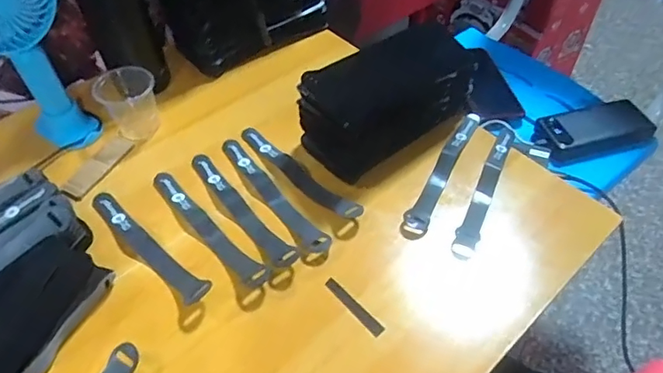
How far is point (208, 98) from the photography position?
68.5 centimetres

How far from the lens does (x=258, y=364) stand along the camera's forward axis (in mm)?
448

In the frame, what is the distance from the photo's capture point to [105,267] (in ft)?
1.688

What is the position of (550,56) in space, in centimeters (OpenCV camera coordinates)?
(60.7, -36.2, 138.5)

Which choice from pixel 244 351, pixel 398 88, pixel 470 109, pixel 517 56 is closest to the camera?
pixel 244 351

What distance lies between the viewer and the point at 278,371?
0.444 metres

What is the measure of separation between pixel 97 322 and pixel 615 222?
54.6 cm

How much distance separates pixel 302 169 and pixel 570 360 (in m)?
0.755

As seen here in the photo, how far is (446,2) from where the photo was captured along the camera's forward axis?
54.75 inches

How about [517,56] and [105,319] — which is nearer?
[105,319]

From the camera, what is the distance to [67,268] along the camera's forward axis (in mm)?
486

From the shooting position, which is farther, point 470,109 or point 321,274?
point 470,109

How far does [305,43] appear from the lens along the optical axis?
742 mm

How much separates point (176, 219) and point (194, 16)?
10.91 inches

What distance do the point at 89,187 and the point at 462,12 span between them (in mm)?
1091

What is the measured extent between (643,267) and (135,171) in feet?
3.793

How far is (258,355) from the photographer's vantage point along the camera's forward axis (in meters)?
0.453

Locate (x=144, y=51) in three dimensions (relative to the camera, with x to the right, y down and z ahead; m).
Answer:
(-0.227, -0.165, 0.639)

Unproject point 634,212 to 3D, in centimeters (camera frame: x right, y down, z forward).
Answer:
(80.2, 6.7, 131.4)

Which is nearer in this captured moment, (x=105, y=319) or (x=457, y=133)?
(x=105, y=319)

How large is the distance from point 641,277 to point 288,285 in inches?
40.73

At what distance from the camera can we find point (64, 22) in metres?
0.682

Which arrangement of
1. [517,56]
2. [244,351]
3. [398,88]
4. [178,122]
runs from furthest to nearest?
[517,56] → [178,122] → [398,88] → [244,351]
